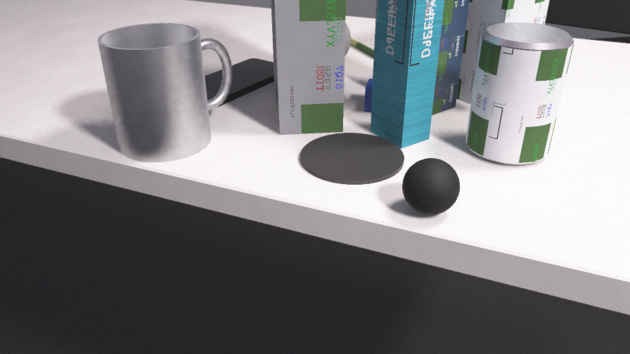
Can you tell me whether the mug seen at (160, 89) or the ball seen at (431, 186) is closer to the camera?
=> the ball
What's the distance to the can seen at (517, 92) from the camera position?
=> approximately 45.0 cm
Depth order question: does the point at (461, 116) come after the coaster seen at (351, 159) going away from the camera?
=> yes
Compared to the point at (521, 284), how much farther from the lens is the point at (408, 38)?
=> approximately 7.8 cm
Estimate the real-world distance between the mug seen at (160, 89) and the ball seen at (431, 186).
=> approximately 23.8 cm
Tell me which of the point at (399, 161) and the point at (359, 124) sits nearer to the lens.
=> the point at (399, 161)
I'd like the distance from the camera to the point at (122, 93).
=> approximately 46.7 cm
